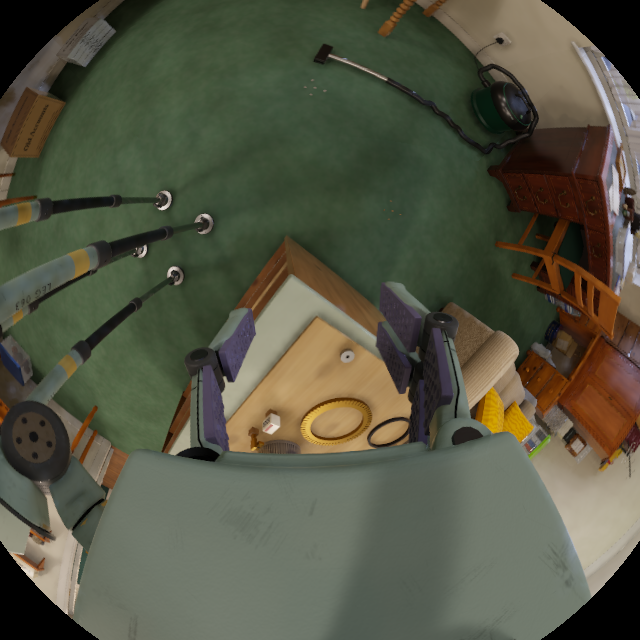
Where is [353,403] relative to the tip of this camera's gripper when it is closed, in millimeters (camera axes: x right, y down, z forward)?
(71, 167, 330)

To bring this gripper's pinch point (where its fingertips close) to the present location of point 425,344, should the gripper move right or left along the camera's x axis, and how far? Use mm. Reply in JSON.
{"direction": "right", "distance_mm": 46}

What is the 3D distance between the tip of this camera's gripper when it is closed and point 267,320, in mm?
257

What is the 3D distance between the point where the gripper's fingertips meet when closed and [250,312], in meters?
0.041

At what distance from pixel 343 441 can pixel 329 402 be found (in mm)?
157

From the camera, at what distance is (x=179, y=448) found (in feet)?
1.629

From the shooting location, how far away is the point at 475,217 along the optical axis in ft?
3.630

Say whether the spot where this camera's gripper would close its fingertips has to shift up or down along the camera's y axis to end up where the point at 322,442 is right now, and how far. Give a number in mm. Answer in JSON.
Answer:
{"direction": "down", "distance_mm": 290}

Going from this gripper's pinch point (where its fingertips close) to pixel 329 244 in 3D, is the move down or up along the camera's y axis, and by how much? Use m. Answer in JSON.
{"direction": "up", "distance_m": 0.365}

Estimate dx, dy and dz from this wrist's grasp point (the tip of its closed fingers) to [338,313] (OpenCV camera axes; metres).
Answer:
(0.033, -0.016, 0.258)

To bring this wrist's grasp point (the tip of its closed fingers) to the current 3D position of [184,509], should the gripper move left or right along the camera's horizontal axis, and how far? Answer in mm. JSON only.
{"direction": "left", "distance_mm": 20}

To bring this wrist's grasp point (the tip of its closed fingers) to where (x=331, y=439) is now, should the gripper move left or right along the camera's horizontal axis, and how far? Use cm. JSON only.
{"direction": "right", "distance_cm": 3.0}

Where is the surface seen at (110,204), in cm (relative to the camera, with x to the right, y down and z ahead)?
(-65.1, -35.9, 45.6)

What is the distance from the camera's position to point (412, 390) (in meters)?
0.103

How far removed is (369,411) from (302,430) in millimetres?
154

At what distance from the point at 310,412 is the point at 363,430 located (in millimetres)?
155

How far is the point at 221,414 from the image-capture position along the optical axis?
3.02 inches

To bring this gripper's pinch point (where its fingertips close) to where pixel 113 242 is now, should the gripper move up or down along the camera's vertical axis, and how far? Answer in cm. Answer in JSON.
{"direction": "up", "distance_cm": 16.5}

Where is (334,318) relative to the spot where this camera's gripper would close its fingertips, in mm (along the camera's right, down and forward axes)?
(26, -8, 261)

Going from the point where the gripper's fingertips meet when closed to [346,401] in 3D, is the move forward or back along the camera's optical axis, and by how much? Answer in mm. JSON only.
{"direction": "forward", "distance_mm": 324}
